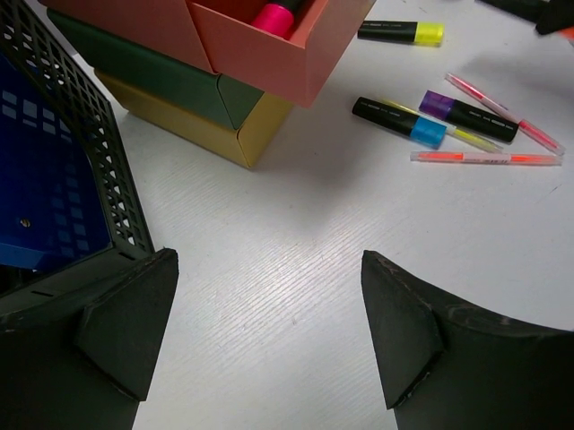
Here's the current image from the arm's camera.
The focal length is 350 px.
Estimate depth: the point at [49, 335]. Measure in inches.
Answer: 2.7 in.
Find the distance between the point at [538, 253] and the camera. Measure in inches.
Answer: 13.4 in.
Where along the depth axis is the point at [503, 73], counting from the camera, in inches?
Answer: 16.5 in.
Distance from camera to the point at [285, 389] minus distance to the point at [89, 310]: what is it, in inches?
Answer: 9.4 in.
Along the viewing direction, how far away is the point at [477, 350], in inches?
Answer: 2.4 in.
Report the point-to-point distance between the point at [503, 73] and the point at [477, 350]. Measure in inches.
Answer: 18.5 in.
Depth to the point at [291, 410], please. Measure in inches.
Answer: 12.4 in.
how far the point at [89, 310] from the point at [538, 253]
Measure in inches.
Answer: 15.5 in.
